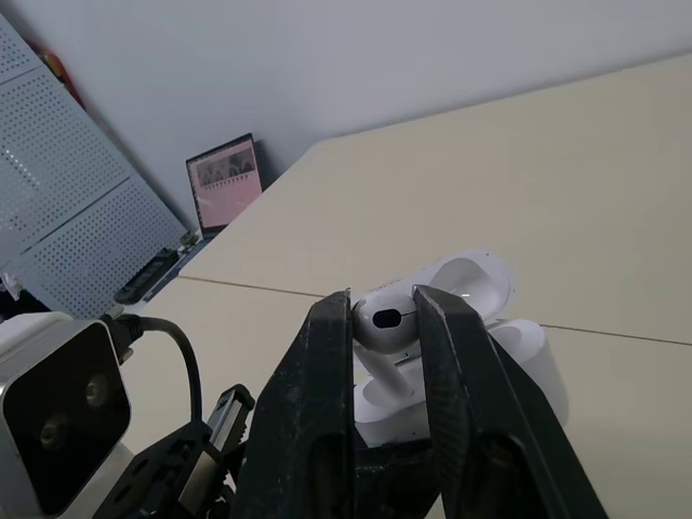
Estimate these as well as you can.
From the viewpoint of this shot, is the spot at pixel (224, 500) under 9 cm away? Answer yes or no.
No.
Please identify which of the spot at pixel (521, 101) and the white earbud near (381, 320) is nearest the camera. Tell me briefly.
Closer: the white earbud near (381, 320)
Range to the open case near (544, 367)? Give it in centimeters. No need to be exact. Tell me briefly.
The depth is 10 cm.
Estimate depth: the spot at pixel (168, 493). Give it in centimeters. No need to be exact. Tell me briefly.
That's 12 cm.
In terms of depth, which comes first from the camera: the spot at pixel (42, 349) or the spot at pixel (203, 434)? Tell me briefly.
Should be the spot at pixel (42, 349).
